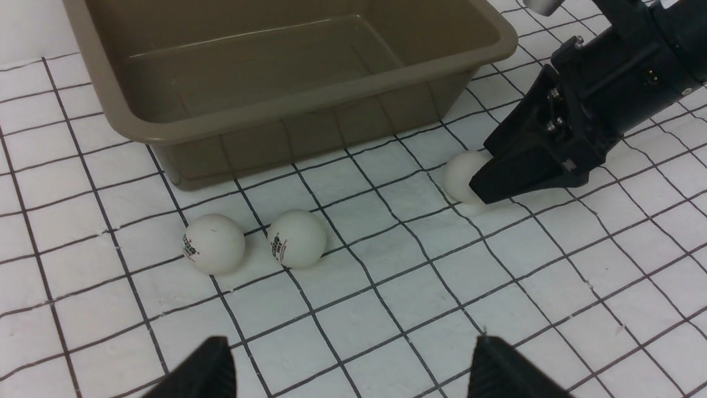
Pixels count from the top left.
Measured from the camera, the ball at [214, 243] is 36 centimeters away.
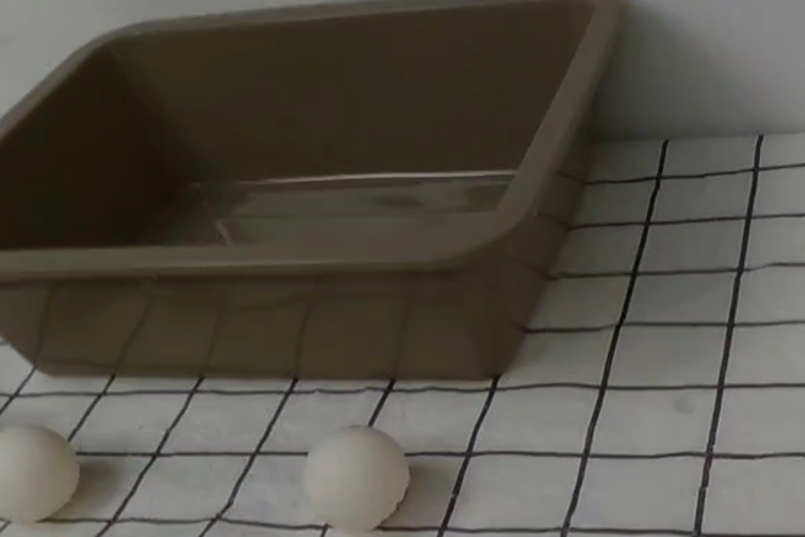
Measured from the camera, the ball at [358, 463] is 48 centimeters away.
